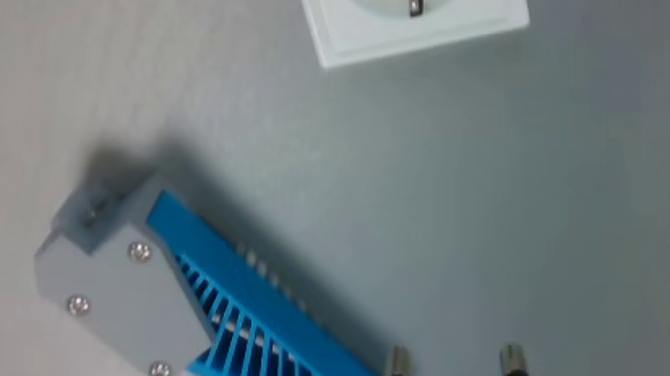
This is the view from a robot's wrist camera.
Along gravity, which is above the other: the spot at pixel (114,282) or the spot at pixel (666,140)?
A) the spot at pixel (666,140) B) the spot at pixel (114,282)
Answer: B
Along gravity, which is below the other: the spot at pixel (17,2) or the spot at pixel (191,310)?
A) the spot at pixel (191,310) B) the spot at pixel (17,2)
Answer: B
